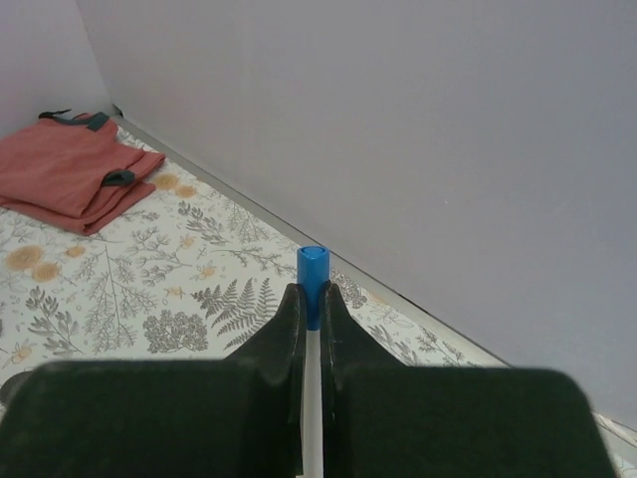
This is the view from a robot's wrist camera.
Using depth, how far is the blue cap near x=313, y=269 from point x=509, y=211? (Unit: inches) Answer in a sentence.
Between the blue cap near x=313, y=269 and point x=509, y=211, the distance is 10.7 inches.
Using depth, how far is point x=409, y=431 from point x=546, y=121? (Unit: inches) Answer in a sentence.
Between point x=409, y=431 and point x=546, y=121, the distance is 12.7 inches.
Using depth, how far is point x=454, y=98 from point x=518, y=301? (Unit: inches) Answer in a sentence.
Between point x=454, y=98 and point x=518, y=301, the distance is 8.2 inches.
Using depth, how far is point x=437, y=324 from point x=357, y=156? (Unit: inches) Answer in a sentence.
Between point x=437, y=324 and point x=357, y=156, the distance is 8.4 inches.
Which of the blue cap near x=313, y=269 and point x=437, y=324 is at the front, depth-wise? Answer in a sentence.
Of the two, the blue cap near x=313, y=269 and point x=437, y=324, the one nearest the camera is the blue cap near x=313, y=269.
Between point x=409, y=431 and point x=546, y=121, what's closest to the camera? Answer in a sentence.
Between point x=409, y=431 and point x=546, y=121, the one that comes first in depth is point x=409, y=431.
